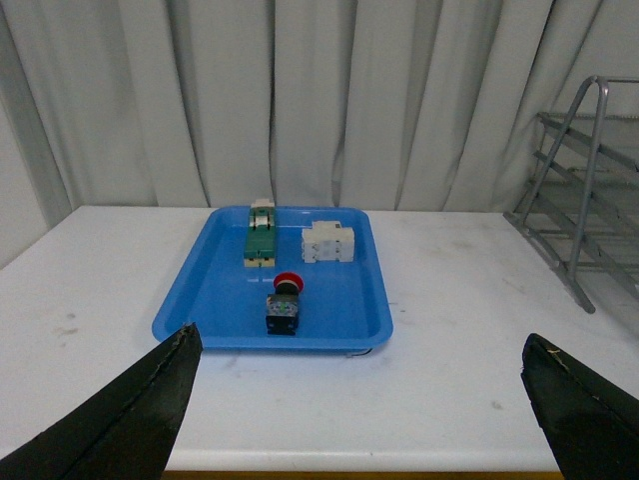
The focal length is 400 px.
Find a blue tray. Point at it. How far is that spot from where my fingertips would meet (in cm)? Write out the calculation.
Where the fingertips would meet: pixel (354, 330), depth: about 10.2 cm
Blue tray: pixel (218, 294), depth: about 52.9 cm
Forward = object depth - fingertip depth = 52.9 - 10.2 = 42.7 cm
Right of the fingertips: about -14.3 cm
Down from the fingertips: about 4.3 cm
Distance = sqrt(forward^2 + right^2 + down^2) = sqrt(42.7^2 + (-14.3)^2 + 4.3^2) = 45.2 cm
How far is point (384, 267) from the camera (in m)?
0.59
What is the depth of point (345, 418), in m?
0.38
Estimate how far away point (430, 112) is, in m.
0.63
